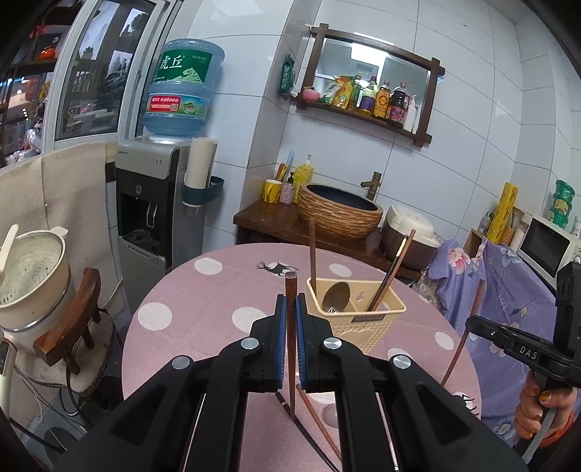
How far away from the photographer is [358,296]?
1.103 feet

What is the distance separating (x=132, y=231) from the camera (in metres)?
0.80

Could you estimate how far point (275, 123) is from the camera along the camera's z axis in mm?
951

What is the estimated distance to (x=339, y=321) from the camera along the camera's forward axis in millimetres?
256

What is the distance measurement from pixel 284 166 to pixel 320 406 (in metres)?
1.08

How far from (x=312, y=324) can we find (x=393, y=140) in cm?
121.2

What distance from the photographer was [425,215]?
112.3 centimetres

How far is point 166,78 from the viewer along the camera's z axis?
504mm

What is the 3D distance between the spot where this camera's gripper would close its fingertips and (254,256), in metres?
0.49

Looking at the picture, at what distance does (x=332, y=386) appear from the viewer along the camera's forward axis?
65mm

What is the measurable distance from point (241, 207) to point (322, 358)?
0.90 m

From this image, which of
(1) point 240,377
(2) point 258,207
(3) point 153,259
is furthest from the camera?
(2) point 258,207

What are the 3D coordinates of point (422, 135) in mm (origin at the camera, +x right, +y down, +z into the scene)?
(679, -557, 903)

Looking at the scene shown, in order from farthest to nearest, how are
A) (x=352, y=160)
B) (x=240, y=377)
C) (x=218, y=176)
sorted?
(x=352, y=160), (x=218, y=176), (x=240, y=377)

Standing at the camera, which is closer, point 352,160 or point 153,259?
point 153,259

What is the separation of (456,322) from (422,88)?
1.19 metres

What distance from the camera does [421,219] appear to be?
765 mm

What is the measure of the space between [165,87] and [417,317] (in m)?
1.06

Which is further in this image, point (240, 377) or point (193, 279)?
point (193, 279)

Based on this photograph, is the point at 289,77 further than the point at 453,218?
No

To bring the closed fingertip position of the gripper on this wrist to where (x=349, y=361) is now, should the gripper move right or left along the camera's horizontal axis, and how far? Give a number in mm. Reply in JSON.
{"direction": "right", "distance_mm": 20}

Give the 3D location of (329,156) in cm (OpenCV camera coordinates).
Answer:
(20.4, -46.7, 112.2)

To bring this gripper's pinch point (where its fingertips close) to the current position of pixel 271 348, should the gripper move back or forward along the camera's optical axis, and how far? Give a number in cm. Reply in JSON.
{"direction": "back", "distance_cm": 5.2}

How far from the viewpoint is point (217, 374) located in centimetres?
6.0

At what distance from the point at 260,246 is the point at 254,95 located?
584 millimetres

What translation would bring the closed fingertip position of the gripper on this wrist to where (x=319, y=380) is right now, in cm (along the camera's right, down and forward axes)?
(1.0, 1.1, -6.6)

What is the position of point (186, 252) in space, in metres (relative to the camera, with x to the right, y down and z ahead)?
(-0.451, 0.038, 0.884)
